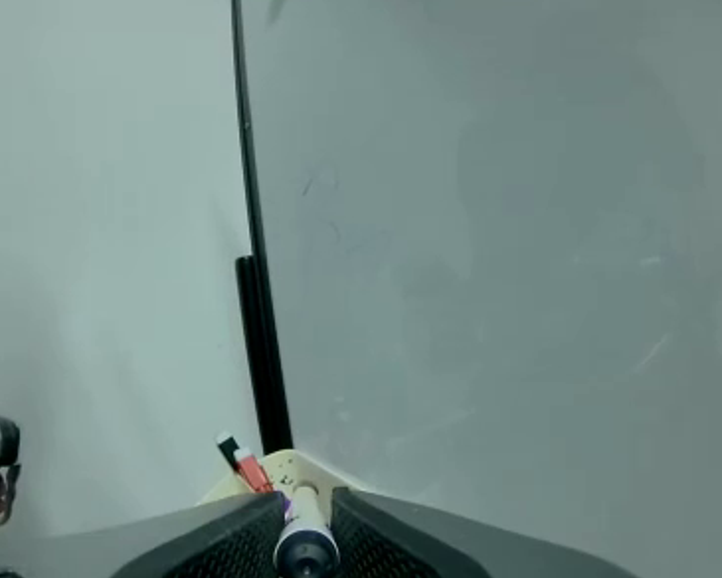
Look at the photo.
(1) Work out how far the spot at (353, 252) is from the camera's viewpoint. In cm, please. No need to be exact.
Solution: I'd say 16 centimeters.
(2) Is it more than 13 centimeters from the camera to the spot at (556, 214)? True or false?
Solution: false
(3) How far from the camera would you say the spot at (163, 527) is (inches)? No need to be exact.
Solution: Estimated at 2 inches.
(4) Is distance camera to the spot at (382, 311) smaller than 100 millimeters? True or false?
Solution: false
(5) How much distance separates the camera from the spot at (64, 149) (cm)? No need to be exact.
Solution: Roughly 43 centimeters from the viewpoint.
